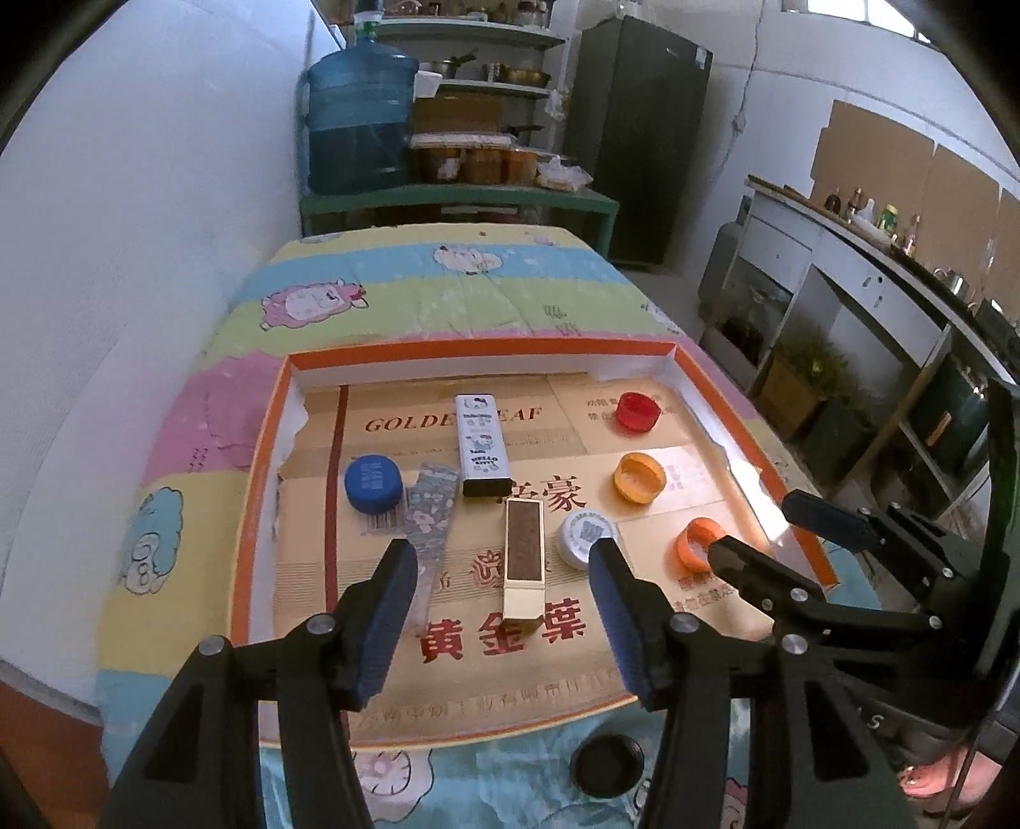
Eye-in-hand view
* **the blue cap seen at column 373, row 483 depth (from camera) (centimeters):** 18
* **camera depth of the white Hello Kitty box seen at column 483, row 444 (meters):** 0.21
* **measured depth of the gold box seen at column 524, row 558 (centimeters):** 16
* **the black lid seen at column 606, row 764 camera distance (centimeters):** 12
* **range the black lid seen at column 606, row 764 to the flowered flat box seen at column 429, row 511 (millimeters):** 137
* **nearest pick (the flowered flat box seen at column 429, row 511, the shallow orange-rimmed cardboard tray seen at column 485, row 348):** flowered flat box
